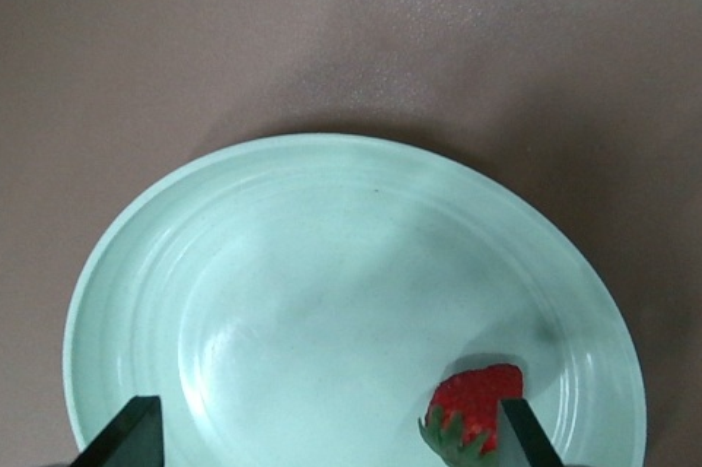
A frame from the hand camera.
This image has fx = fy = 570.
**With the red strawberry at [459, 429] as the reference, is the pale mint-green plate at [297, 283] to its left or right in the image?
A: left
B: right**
A: left

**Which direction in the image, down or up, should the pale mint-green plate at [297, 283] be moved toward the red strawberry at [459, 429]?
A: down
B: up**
A: down

